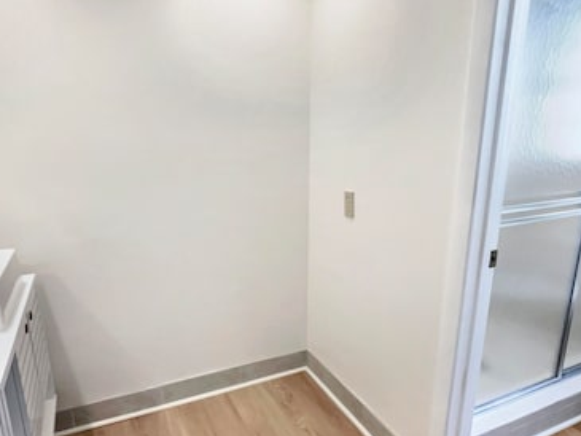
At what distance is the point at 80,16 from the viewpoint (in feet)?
5.38

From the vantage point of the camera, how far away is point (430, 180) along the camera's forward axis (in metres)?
1.45

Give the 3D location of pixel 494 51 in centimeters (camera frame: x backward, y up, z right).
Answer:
(-120, 47, 58)

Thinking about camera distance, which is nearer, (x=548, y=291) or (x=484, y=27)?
(x=484, y=27)

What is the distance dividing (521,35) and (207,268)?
5.17 ft

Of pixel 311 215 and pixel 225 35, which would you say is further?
pixel 311 215

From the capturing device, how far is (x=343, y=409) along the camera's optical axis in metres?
2.07

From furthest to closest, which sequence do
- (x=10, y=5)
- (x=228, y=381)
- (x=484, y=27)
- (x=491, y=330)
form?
1. (x=228, y=381)
2. (x=491, y=330)
3. (x=10, y=5)
4. (x=484, y=27)

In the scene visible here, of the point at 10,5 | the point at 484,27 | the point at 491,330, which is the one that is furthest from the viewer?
the point at 491,330

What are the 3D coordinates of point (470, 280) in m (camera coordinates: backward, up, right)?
(-1.34, -0.21, 0.58)

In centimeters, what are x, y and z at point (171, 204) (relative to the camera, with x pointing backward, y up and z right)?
(-191, 6, -57)

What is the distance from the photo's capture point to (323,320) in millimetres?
2230

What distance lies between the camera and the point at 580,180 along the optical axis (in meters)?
1.90

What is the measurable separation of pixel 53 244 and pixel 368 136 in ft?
4.67

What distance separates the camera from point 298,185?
2192 millimetres

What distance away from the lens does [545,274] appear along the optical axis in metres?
1.92

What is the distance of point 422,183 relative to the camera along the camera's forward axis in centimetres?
149

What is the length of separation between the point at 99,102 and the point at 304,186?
3.45 ft

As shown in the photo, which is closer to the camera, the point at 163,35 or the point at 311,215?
the point at 163,35

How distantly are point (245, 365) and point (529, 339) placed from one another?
1444 mm

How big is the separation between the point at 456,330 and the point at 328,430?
0.94 metres

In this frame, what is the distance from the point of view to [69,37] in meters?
1.63

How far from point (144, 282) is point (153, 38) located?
1.09 meters
